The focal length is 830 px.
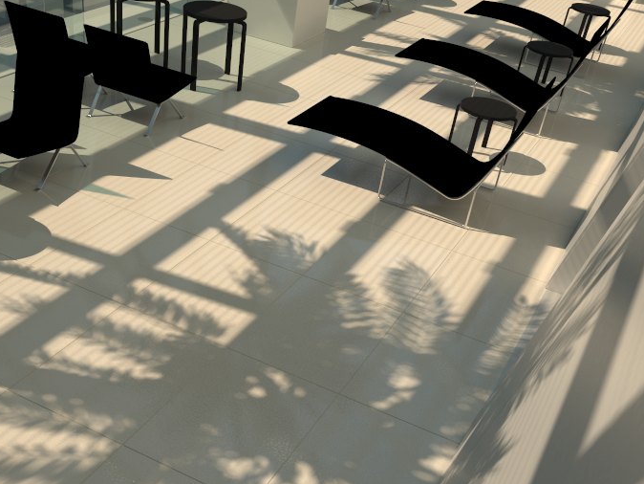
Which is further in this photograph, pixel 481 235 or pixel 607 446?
pixel 481 235

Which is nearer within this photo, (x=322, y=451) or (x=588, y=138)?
(x=322, y=451)

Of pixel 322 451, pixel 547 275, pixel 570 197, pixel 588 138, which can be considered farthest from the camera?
pixel 588 138

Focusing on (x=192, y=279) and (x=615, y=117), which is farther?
(x=615, y=117)

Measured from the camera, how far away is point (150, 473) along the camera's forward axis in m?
4.31

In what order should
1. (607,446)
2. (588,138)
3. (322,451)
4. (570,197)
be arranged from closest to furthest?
(607,446), (322,451), (570,197), (588,138)

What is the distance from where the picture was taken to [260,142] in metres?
8.42

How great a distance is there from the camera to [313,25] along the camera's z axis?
1158 cm

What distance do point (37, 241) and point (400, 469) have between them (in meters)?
3.29

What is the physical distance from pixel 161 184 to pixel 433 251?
2.40m

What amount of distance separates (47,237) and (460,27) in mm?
8578

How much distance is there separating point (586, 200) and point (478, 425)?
4.41m

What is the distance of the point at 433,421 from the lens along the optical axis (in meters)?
5.04

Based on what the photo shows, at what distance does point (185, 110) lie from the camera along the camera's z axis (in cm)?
886

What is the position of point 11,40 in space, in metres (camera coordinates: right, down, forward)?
(-3.23, -2.07, 8.96)

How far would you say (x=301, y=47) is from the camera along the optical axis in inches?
443

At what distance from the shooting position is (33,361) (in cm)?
499

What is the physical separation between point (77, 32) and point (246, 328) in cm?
501

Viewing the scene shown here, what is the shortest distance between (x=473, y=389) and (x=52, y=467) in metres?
2.69

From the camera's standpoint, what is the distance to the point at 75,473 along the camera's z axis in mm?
4231

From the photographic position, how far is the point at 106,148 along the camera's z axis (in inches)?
307

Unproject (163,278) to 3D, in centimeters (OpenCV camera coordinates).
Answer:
(-114, 26, 601)

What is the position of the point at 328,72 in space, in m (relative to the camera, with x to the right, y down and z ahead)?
(0.06, -2.01, 10.54)
